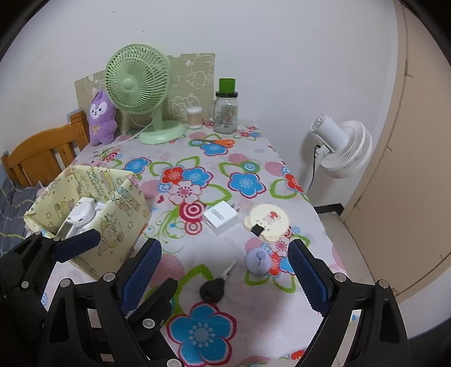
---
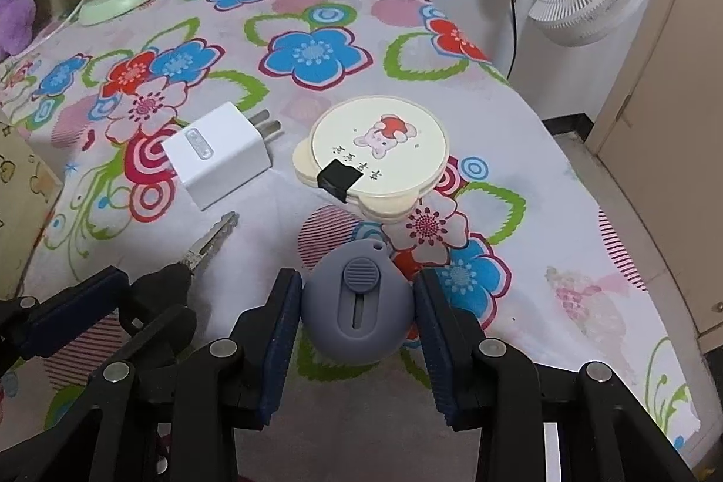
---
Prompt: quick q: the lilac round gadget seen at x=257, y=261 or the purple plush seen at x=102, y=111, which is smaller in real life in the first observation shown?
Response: lilac round gadget

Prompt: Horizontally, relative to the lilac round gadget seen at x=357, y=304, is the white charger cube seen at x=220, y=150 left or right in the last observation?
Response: left

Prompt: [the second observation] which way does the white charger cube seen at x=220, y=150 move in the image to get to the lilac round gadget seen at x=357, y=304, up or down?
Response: down

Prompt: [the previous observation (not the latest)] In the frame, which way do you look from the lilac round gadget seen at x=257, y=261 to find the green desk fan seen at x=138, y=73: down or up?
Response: up

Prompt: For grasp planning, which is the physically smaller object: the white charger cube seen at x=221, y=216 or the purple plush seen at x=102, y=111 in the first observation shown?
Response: white charger cube

